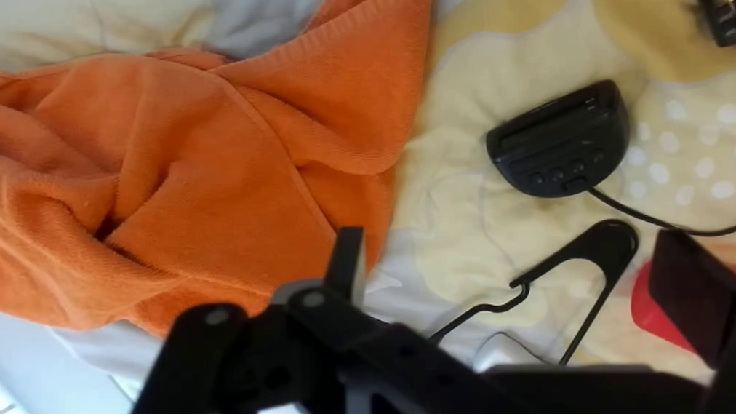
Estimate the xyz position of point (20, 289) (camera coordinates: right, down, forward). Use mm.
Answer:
(-330, 78, 536)

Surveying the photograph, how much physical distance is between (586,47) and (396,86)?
0.133 m

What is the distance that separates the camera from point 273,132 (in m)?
0.417

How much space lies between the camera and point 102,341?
0.568 meters

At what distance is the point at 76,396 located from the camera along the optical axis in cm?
93.4

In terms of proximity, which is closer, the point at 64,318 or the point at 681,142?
the point at 681,142

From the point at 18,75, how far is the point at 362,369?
19.38 inches

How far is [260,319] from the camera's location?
0.118 meters

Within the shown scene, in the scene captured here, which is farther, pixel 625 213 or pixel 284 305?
pixel 625 213

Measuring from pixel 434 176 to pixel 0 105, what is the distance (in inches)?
13.70

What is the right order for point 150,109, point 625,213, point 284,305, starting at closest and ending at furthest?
point 284,305
point 150,109
point 625,213

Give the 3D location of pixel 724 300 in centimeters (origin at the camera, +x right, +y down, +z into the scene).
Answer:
(8.4, 2.2, 12.0)

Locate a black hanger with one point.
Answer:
(609,247)

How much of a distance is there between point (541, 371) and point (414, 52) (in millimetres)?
302

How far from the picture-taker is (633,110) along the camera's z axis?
0.365 metres

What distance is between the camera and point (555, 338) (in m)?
0.498

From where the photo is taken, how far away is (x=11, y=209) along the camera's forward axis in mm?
350

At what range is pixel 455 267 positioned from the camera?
479 mm

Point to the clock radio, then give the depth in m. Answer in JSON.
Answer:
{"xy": [558, 142], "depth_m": 0.363}
